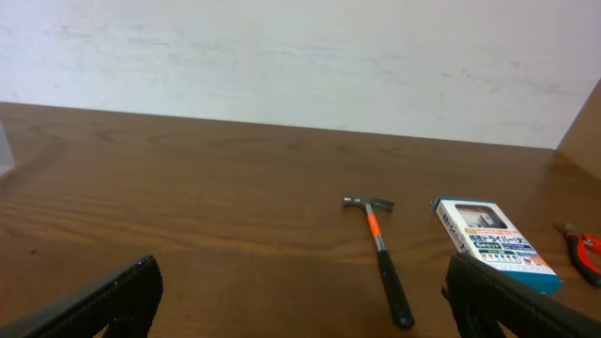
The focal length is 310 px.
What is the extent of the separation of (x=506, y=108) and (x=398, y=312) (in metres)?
0.525

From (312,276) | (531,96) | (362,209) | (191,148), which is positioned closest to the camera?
(312,276)

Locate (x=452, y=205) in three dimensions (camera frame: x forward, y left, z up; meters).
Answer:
(0.394, -0.201, -0.049)

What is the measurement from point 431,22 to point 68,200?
60.7 cm

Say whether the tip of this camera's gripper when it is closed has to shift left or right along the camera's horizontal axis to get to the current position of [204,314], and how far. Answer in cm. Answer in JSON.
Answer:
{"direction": "left", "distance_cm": 8.0}

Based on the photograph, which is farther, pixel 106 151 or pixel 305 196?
pixel 106 151

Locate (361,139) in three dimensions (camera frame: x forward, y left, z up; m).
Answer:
(0.594, -0.123, 0.055)

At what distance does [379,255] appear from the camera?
32.7 cm

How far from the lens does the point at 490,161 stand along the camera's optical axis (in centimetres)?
56.3

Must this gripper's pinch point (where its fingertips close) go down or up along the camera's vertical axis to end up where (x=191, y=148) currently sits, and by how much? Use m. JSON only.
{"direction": "up", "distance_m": 0.066}

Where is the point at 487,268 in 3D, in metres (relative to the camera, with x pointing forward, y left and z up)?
(0.080, -0.050, -0.027)

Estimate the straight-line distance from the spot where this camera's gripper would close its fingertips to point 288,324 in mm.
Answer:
192

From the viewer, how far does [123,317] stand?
82mm

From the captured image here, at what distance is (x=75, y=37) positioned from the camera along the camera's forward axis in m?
0.529

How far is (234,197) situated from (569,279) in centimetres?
39.6

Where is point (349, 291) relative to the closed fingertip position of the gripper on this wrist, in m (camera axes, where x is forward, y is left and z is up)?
(0.198, -0.050, -0.085)

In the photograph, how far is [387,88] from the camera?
0.578m

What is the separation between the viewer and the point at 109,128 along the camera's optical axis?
0.542m

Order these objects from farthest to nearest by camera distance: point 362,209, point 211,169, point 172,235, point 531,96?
point 531,96, point 211,169, point 362,209, point 172,235

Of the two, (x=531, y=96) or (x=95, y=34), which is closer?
(x=95, y=34)

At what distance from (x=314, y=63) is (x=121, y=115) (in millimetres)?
385

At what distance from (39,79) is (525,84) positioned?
0.921 metres

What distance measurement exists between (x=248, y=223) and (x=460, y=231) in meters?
0.248

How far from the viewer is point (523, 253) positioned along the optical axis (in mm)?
324

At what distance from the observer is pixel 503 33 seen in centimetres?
53.1

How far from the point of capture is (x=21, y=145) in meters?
0.469
